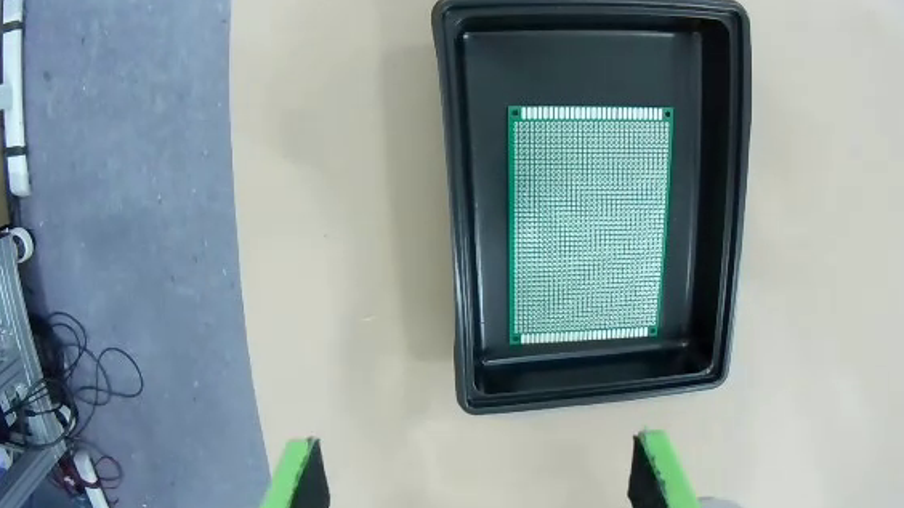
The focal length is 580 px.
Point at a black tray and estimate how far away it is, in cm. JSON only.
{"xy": [593, 24], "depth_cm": 23.5}
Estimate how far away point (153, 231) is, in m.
1.14
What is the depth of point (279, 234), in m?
0.27
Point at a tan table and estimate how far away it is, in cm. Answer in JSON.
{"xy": [863, 199], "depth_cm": 28.0}
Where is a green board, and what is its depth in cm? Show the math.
Pixel: (590, 226)
Edges: (510, 225), (667, 225)
Apparent size = 667 - 510 = 157 px
True size: about 7.9 cm
Depth = focal length * true size / apparent size = 580 * 7.9 / 157 = 29.2 cm
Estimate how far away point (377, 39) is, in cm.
24.1
